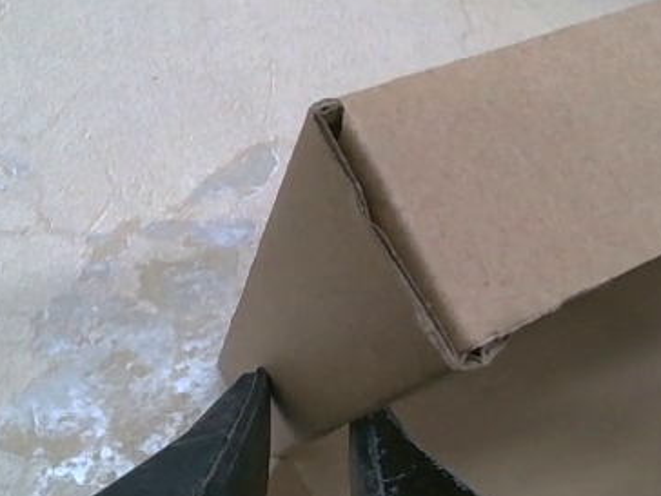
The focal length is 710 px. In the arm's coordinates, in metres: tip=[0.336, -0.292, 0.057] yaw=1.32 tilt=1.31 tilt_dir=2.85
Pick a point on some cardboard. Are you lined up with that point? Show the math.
Cardboard: at (460, 198)
Going straight down, the gripper lands at: (310, 398)
Error right in the picture ~ 0.009 m
Error up in the picture ~ 0.002 m
Picture right, in the arm's axes = (cos(yaw), sin(yaw)) = (cos(1.32), sin(1.32)) = (0.248, 0.969)
Picture up, in the arm's axes = (-sin(yaw), cos(yaw)) = (-0.969, 0.248)
Move = error right * picture right + error up * picture up = 0.009 * (0.248, 0.969) + 0.002 * (-0.969, 0.248) = (0.000, 0.009) m
Goal = tip + move = (0.336, -0.292) + (0.000, 0.009) = (0.336, -0.283) m
Distance to move = sqrt(0.000**2 + 0.009**2) = 0.009 m
Lined up (within 0.02 m)? 0.009 < 0.02, so yes
